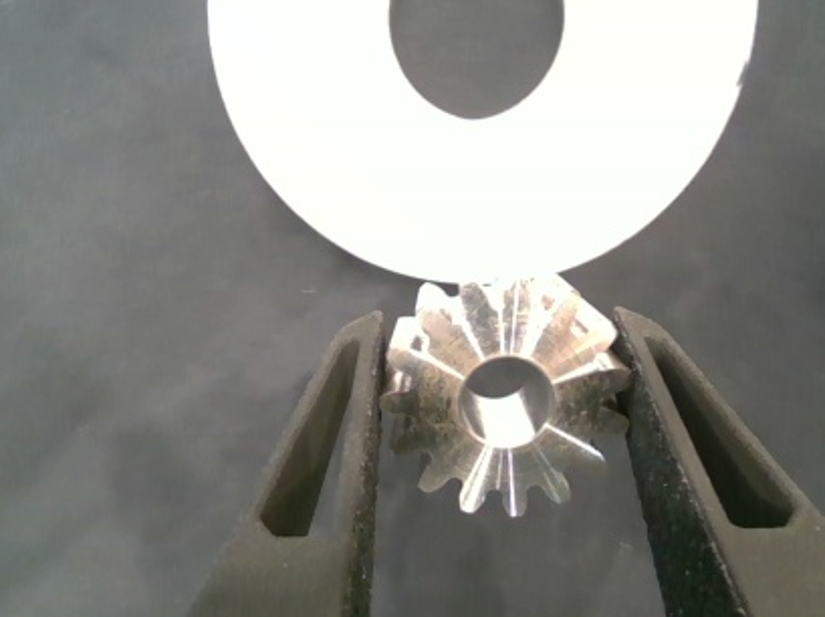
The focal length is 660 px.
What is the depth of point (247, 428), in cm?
20.3
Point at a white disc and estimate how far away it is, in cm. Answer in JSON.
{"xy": [497, 198], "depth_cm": 17.7}
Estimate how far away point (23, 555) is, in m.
0.218
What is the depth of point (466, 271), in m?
0.182
